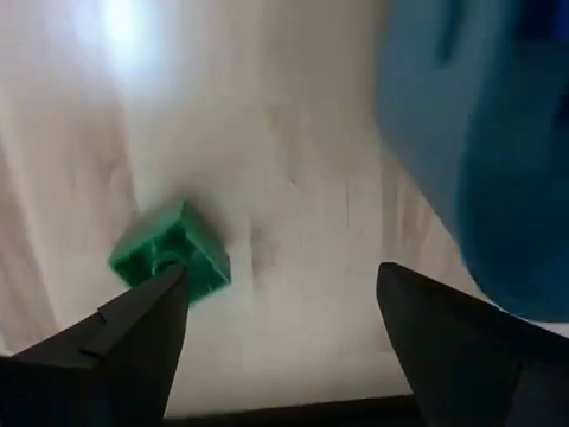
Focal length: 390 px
Operator: Is the green block located at (170, 239) beyond where the jaws end up after a 2 centimeters advance along their pointing direction?
Robot: yep
Operator: Left or right: where is the green block located at (170, 239) relative to the jaws?
Robot: left
